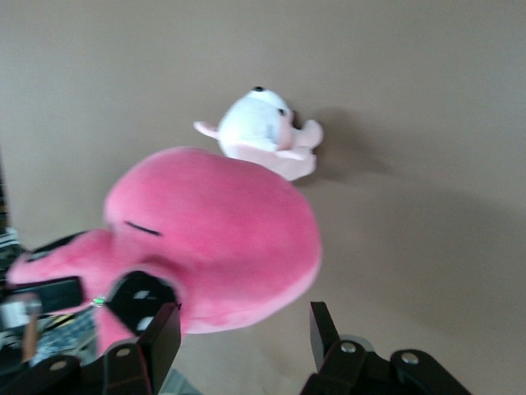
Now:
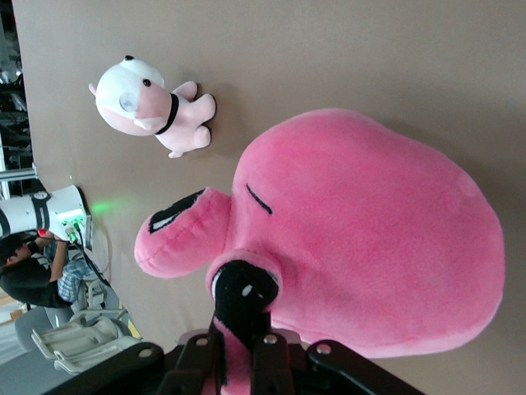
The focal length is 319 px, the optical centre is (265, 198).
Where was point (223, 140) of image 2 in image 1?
[330, 165]
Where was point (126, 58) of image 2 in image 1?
[255, 90]
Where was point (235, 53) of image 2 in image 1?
[346, 76]
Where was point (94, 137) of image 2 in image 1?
hidden
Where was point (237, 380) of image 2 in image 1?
moved
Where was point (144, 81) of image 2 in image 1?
[278, 111]
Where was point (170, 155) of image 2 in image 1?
hidden
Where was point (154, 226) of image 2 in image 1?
moved
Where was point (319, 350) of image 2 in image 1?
on the gripper
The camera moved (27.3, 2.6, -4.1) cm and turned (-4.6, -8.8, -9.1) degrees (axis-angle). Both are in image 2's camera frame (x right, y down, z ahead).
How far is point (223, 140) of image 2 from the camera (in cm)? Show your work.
In image 1: (330, 165)
Lens distortion: small
Without the rotation = (330, 165) rotated by (4.6, 8.8, 9.1) degrees = (391, 152)
Parallax in x = 391 - 223 = 168 px
Pixels from centre = 391 - 265 = 126 px
Depth = (focal length * move right - pixels from centre * move ahead) / parallax = (319 * 27.3 - 126 * (-4.1)) / 168 = (8708.7 - (-516.6)) / 168 = 9225.3 / 168 = 54.9 cm
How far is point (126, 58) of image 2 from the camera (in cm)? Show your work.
In image 1: (255, 90)
Lens distortion: small
Without the rotation = (255, 90) rotated by (4.6, 8.8, 9.1) degrees = (325, 63)
Parallax in x = 325 - 126 = 199 px
Pixels from centre = 325 - 265 = 60 px
Depth = (focal length * move right - pixels from centre * move ahead) / parallax = (319 * 27.3 - 60 * (-4.1)) / 199 = (8708.7 - (-246)) / 199 = 8954.7 / 199 = 45.0 cm
